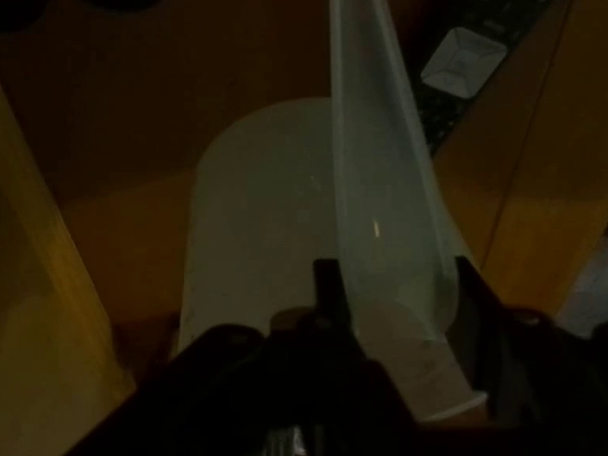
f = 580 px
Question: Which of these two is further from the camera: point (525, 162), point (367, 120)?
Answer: Point (525, 162), by depth.

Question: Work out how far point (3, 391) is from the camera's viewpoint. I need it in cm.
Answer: Depth: 32.1 cm.

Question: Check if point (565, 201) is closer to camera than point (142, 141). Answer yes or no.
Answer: no

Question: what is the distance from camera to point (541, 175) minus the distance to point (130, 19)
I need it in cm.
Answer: Something like 9.3 cm.

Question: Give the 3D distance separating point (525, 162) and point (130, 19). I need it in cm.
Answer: About 25.4 cm apart.

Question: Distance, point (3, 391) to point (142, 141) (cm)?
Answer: Around 16.3 cm.

